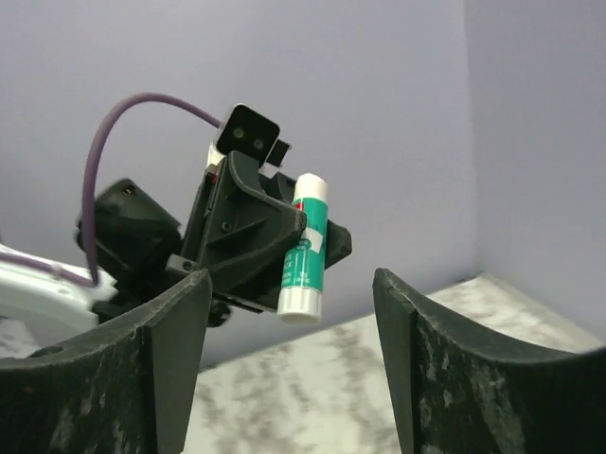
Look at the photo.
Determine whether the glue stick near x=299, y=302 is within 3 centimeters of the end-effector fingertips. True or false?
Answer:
True.
